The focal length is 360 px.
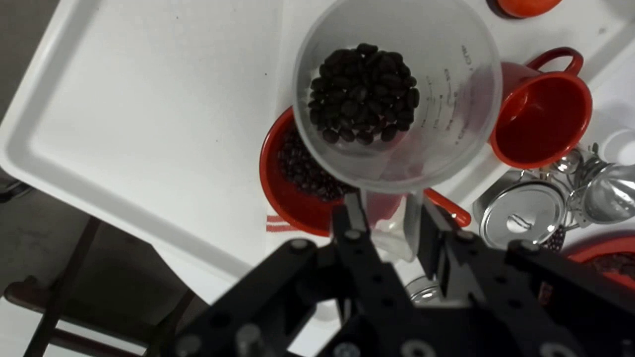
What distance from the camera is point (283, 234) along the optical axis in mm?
470

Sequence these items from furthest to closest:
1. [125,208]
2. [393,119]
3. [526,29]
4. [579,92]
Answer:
[125,208]
[526,29]
[579,92]
[393,119]

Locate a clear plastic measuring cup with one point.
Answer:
(442, 64)

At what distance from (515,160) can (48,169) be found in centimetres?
48.4

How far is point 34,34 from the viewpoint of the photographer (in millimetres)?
1138

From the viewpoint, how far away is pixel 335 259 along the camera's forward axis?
124 millimetres

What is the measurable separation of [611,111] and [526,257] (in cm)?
41.6

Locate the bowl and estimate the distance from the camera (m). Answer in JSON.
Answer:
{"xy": [297, 210], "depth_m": 0.400}

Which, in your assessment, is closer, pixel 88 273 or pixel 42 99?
pixel 42 99

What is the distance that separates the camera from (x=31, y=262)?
1652mm

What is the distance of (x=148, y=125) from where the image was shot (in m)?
0.389

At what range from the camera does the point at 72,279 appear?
1096 mm

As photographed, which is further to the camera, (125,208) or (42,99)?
(125,208)

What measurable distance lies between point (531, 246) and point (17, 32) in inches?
59.03

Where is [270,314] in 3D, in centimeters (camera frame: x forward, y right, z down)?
(9.7, -1.2, 3.6)

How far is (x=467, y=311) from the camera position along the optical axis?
3.71 inches

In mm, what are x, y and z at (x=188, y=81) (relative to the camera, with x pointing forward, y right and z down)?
(370, -130, -99)

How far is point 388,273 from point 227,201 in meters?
0.365

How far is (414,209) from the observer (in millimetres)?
155
